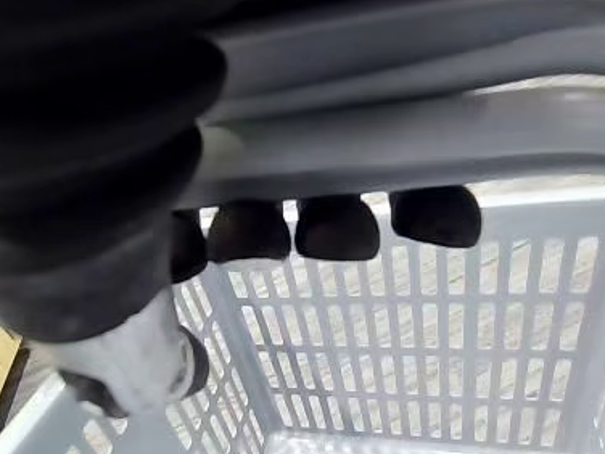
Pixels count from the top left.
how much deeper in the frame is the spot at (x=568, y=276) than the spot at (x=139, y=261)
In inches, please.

7.8

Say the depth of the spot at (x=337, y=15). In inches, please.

2.8

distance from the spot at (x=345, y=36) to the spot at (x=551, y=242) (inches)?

8.8

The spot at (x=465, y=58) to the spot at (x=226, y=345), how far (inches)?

10.7

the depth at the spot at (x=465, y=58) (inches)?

2.9

